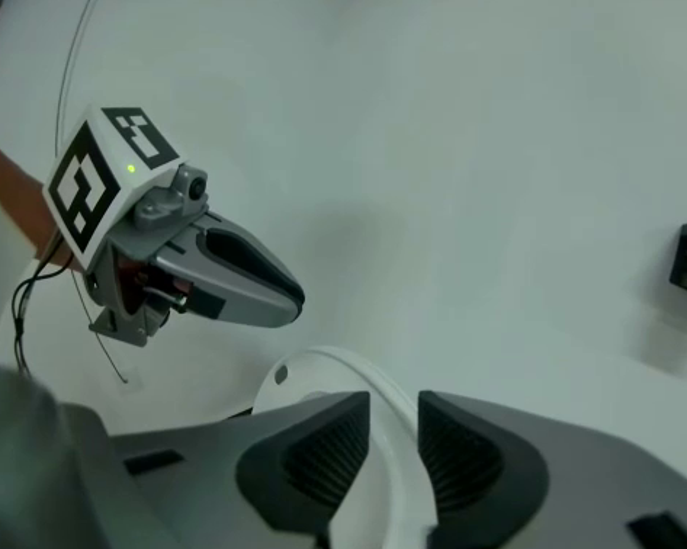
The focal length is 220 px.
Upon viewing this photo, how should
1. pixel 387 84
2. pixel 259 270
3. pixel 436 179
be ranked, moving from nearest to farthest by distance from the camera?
pixel 259 270 → pixel 436 179 → pixel 387 84

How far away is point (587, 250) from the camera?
0.707ft

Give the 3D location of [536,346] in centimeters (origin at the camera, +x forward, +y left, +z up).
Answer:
(28.1, -33.6, -12.8)

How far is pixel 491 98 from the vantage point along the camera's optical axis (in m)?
0.298

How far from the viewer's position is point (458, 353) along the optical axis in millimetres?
393

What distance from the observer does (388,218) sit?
49.2 centimetres

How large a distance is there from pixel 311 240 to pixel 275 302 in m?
0.539

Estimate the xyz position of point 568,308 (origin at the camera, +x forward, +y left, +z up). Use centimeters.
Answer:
(24.1, -36.6, -5.4)

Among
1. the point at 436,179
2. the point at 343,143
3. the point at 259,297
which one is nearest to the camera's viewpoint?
the point at 259,297

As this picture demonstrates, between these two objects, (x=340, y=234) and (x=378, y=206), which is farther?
(x=340, y=234)

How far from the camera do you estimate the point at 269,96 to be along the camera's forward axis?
609 millimetres

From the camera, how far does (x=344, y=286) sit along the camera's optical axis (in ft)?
1.939

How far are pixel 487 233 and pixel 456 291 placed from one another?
0.419 feet

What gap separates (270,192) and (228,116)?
0.270 m

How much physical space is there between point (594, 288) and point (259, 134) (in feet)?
3.043

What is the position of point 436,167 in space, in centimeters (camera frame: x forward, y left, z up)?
(39.9, -18.3, 22.4)

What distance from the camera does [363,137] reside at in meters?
0.527

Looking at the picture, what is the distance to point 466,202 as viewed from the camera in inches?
14.24

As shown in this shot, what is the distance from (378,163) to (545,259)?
1.381 ft

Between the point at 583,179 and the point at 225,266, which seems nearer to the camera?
the point at 225,266

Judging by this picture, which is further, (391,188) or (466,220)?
(391,188)

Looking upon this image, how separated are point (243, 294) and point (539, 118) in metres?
0.504

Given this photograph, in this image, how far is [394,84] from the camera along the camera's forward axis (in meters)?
0.450
